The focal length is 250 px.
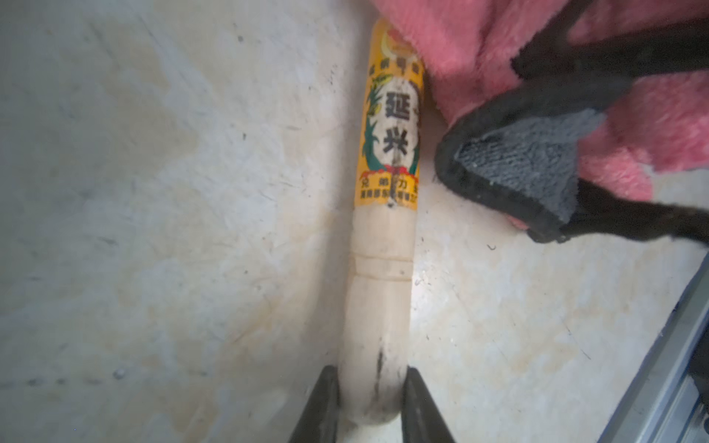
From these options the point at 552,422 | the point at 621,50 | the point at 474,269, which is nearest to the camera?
the point at 621,50

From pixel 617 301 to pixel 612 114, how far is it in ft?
0.46

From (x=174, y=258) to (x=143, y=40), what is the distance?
0.06 metres

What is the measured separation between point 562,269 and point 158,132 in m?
0.19

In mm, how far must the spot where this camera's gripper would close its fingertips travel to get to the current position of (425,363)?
30

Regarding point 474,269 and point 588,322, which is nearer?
point 474,269

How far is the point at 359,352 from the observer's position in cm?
7.9

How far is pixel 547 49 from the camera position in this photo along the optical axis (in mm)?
71

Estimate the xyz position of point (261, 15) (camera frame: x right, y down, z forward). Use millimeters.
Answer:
(-34, -69, 83)

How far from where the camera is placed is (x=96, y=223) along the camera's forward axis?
0.228 ft

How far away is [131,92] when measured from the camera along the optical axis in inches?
2.83

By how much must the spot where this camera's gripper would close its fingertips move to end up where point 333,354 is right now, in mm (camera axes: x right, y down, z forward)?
(-11, -8, -1)

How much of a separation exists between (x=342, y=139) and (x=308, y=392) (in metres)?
0.09

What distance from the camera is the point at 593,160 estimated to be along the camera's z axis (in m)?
0.08

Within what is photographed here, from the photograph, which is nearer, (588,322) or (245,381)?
(245,381)

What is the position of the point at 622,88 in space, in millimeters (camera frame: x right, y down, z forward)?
(68, -36, 65)

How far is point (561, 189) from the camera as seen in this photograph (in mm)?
84

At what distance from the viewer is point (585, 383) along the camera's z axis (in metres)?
0.15

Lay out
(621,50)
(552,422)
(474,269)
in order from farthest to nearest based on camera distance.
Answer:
1. (552,422)
2. (474,269)
3. (621,50)

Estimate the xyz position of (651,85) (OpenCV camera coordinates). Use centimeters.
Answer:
(7.9, -3.8, 6.7)

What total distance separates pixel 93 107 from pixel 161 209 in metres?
0.03

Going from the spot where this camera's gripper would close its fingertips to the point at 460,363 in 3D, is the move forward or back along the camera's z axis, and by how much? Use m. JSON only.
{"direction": "forward", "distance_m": 0.020}

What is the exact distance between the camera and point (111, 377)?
7.1 centimetres

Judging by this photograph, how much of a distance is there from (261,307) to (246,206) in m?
0.03

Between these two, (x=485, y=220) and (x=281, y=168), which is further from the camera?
(x=485, y=220)

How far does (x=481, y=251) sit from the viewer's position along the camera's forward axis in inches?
4.69

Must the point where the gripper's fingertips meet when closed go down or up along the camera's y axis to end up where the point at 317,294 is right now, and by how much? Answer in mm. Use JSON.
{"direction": "up", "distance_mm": 29}
